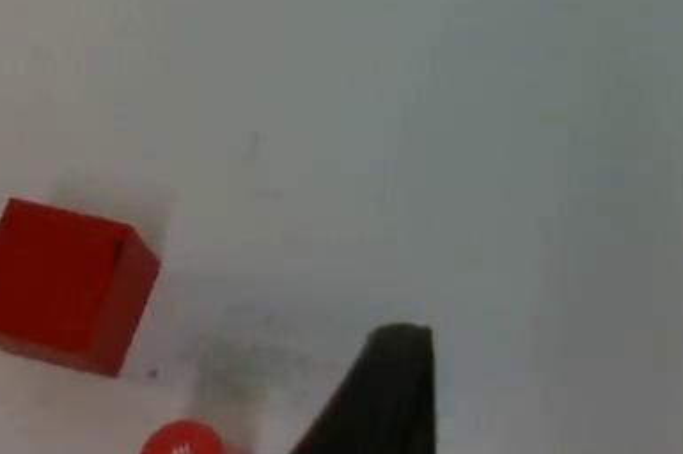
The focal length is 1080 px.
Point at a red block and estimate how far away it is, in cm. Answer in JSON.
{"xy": [59, 295], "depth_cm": 39.8}
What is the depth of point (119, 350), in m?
0.43
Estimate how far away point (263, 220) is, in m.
0.47
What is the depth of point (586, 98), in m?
0.50
